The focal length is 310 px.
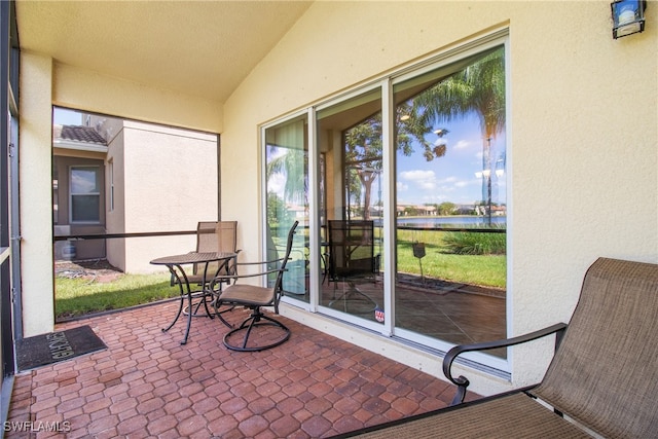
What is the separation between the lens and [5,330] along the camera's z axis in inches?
96.6

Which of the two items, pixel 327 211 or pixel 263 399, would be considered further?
pixel 327 211

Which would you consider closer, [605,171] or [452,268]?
[605,171]

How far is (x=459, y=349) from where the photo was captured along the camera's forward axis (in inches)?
53.1

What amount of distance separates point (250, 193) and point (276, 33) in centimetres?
197

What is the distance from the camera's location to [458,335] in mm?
2559

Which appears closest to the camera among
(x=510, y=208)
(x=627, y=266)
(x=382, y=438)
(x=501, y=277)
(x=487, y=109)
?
(x=382, y=438)

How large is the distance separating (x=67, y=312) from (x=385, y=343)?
13.4 feet

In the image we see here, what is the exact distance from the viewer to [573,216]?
1.66 meters

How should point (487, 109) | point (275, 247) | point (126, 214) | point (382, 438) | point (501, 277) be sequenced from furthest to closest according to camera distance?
point (126, 214)
point (275, 247)
point (487, 109)
point (501, 277)
point (382, 438)

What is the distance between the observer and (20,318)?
3.13 m

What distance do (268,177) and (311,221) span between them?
3.54ft

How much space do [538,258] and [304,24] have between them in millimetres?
3154

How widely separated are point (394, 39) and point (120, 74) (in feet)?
11.0

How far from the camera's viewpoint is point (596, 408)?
1227 millimetres

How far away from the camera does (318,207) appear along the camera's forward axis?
345 centimetres

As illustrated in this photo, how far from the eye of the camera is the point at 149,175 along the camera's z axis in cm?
685

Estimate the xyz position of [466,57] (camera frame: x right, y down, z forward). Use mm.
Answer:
(980, -1160, 2191)

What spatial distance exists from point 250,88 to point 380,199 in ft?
8.39

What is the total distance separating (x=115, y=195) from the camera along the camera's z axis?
7.12m

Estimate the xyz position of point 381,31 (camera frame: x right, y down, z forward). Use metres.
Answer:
(0.44, -1.57, 2.55)

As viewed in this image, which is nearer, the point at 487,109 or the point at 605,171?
the point at 605,171

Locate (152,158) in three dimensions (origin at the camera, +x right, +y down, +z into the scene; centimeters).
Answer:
(-396, -136, 689)
